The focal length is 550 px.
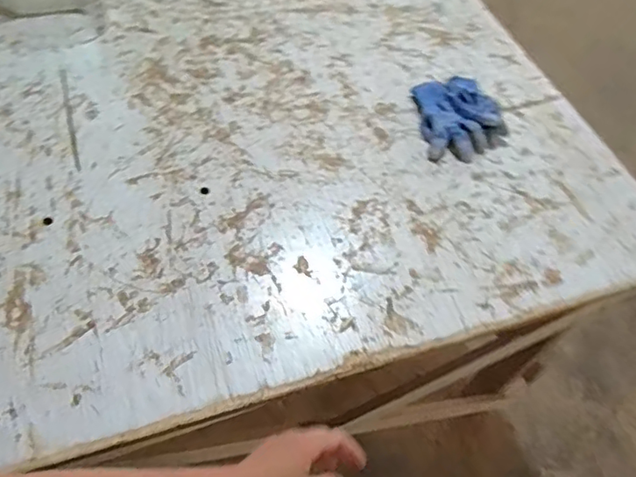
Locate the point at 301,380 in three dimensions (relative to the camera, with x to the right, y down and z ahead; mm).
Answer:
(-20, 175, 678)

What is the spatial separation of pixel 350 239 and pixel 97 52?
25.44 inches

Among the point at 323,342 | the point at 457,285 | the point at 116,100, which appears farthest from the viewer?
the point at 116,100

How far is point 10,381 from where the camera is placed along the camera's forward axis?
2.156 ft

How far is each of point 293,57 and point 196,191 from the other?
15.06 inches

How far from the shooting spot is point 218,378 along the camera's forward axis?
2.205 feet

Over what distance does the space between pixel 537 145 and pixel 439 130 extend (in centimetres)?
18.1

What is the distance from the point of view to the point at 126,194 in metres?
0.841

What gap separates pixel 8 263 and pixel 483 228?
0.686 meters

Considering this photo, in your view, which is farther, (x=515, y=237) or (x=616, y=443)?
(x=616, y=443)

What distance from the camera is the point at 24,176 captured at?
858 mm

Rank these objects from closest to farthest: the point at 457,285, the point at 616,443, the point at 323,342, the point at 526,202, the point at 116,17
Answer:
1. the point at 323,342
2. the point at 457,285
3. the point at 526,202
4. the point at 116,17
5. the point at 616,443

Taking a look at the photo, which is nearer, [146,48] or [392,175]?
[392,175]

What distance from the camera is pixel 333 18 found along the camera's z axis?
115.9cm

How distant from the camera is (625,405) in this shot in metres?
1.533

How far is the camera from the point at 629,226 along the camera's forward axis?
2.842 ft

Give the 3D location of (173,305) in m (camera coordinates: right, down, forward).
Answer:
(-0.190, 0.088, 0.727)

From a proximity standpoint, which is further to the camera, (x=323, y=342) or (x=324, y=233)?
(x=324, y=233)

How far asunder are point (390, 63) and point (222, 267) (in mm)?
569

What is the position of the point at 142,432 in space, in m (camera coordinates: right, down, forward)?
(-0.202, 0.223, 0.633)

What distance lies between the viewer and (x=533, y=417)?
1.497m

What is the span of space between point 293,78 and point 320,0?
293mm

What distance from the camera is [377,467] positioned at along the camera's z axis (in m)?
1.326
